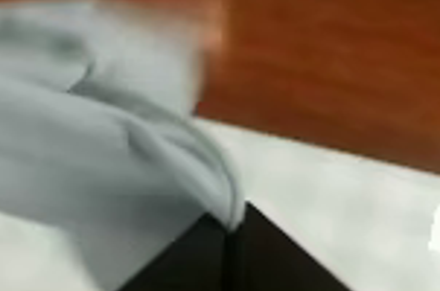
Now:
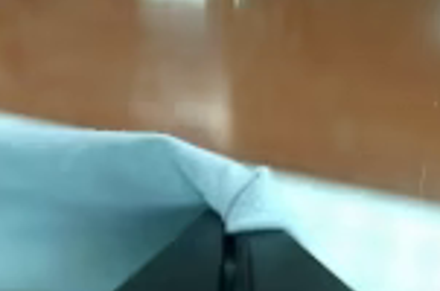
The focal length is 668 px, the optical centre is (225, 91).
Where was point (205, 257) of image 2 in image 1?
on the gripper
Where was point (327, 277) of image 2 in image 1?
on the gripper
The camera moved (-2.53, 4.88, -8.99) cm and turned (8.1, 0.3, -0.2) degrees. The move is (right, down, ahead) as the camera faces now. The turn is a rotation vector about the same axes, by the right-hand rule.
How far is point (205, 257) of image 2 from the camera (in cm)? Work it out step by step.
Match in image 1: it moves with the camera, so can't triangulate
Estimated depth ≈ 15.2 cm
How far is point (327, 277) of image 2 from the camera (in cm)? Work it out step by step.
Match in image 1: it moves with the camera, so can't triangulate
Estimated depth ≈ 14.0 cm
